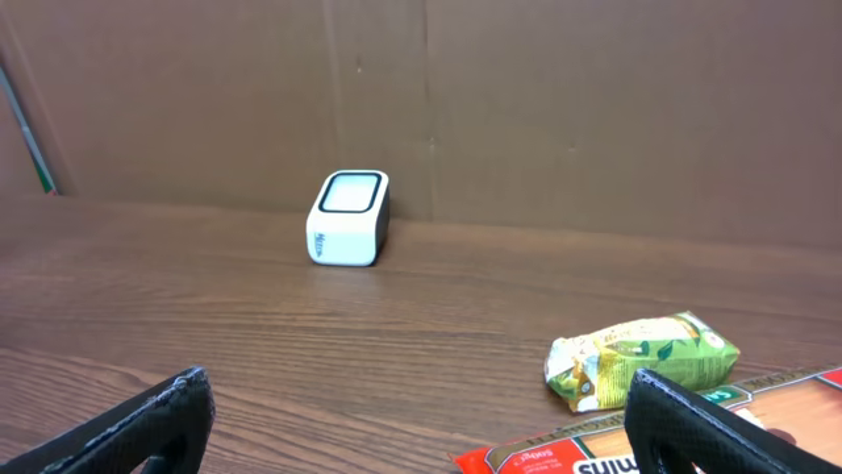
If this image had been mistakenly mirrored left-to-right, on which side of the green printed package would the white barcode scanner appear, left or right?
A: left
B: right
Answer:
B
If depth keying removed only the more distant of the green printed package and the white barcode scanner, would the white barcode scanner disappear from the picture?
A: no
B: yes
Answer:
B
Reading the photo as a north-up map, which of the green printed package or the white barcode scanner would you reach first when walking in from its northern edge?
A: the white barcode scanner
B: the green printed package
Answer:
A
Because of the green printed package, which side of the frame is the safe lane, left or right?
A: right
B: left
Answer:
B
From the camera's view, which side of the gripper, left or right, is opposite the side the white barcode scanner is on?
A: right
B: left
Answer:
A
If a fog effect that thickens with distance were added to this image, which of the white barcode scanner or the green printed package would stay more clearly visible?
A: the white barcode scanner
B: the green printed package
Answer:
B
